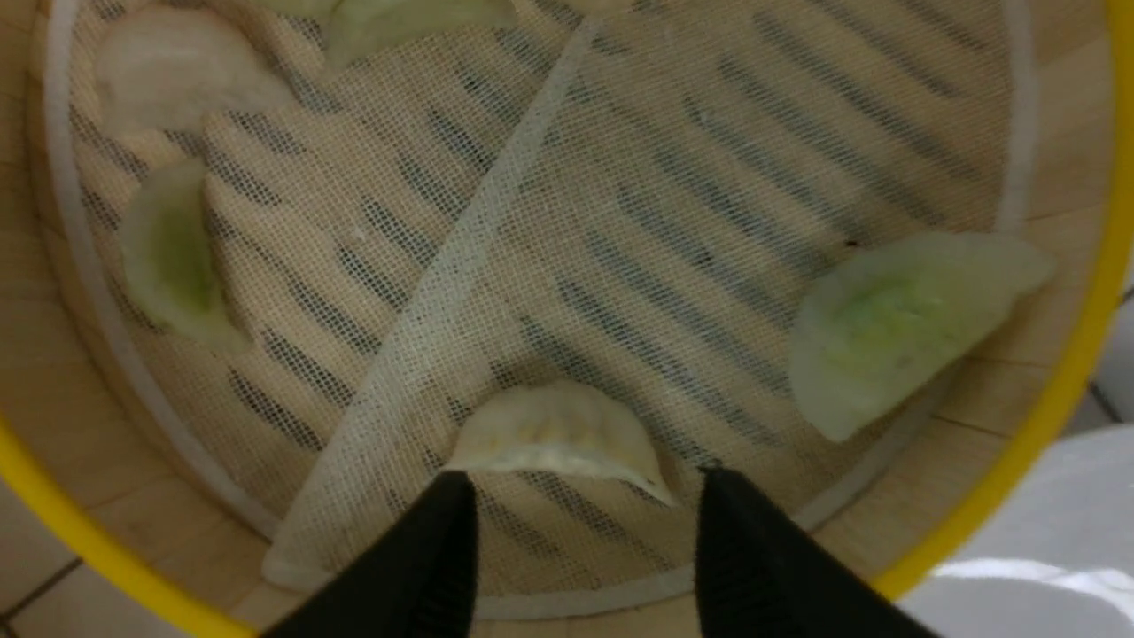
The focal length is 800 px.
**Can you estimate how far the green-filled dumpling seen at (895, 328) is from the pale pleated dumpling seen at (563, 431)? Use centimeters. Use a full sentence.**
The Euclidean distance from the pale pleated dumpling seen at (563, 431) to the green-filled dumpling seen at (895, 328) measures 8 cm.

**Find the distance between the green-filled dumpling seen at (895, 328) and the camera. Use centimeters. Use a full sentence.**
The green-filled dumpling seen at (895, 328) lies at roughly 18 cm from the camera.

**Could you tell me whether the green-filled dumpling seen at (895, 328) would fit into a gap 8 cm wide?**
yes

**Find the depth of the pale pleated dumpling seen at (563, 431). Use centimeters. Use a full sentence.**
The pale pleated dumpling seen at (563, 431) is at a depth of 18 cm.

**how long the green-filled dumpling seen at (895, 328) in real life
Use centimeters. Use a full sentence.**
At its longest, the green-filled dumpling seen at (895, 328) measures roughly 6 cm.

